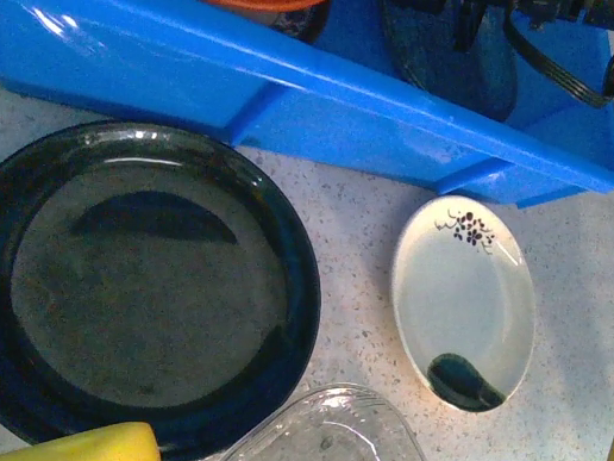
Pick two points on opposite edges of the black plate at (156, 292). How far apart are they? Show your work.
Real span ≈ 13.5 cm
Opposite edges: (157, 125), (157, 436)
Span in pixels = 436 − 125 = 311 px
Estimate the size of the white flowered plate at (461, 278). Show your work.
Real span ≈ 15.0 cm
Opposite edges: (446, 196), (482, 410)
Span in pixels = √((482 − 446)² + (410 − 196)²) = 217 px
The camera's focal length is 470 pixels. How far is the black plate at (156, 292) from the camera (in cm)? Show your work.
Distance from the camera = focal length × real span / span in pixels = 470 × 13.5 / 311 = 20.4 cm
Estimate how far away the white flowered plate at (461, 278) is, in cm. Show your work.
Distance from the camera = focal length × real span / span in pixels = 470 × 15.0 / 217 = 32.5 cm
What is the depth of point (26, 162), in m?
0.174
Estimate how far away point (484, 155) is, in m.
0.268
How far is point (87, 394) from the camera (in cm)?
18.3
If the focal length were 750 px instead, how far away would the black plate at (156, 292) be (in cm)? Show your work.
Distance from the camera = focal length × real span / span in pixels = 750 × 13.5 / 311 = 32.6 cm
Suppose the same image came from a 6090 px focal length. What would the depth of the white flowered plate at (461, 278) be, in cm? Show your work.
Distance from the camera = focal length × real span / span in pixels = 6090 × 15.0 / 217 = 421.0 cm
